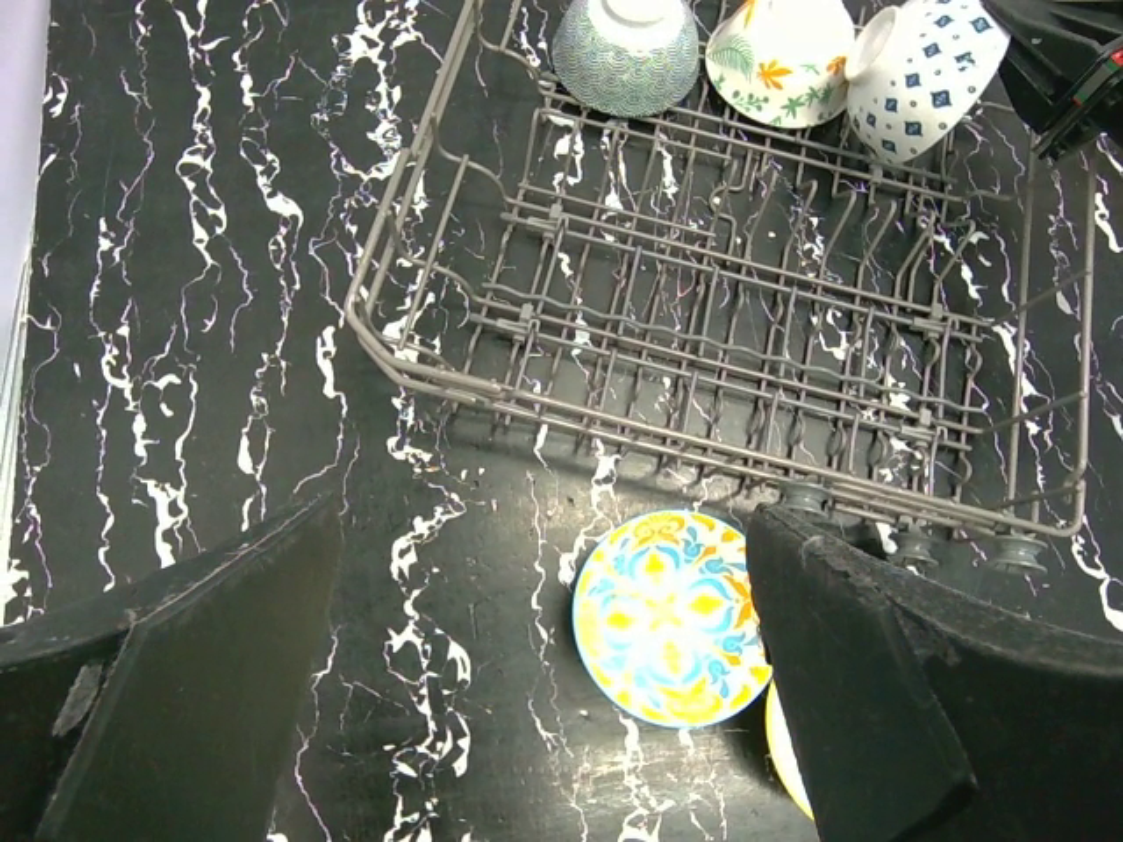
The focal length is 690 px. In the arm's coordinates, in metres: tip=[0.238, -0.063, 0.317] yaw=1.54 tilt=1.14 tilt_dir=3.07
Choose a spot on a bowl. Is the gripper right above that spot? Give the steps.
Bowl: pixel (664, 614)
Spot straight below the gripper: (513, 582)
Offset right in the image ≈ 0.095 m
Offset up in the image ≈ -0.020 m
Image right, in the arm's axes = (cos(yaw), sin(yaw)) = (cos(1.54), sin(1.54)) = (0.031, 1.000)
Image up, in the arm's axes = (-sin(yaw), cos(yaw)) = (-1.000, 0.031)
Move = offset right * image right + offset up * image up = 0.095 * (0.031, 1.000) + (-0.020) * (-1.000, 0.031) = (0.023, 0.094) m
Target = tip + move = (0.238, -0.063) + (0.023, 0.094) = (0.261, 0.031) m
Length of the move = sqrt(0.023^2 + 0.094^2) = 0.097 m
Lined up (within 0.02 m)? 0.097 >= 0.02, so no
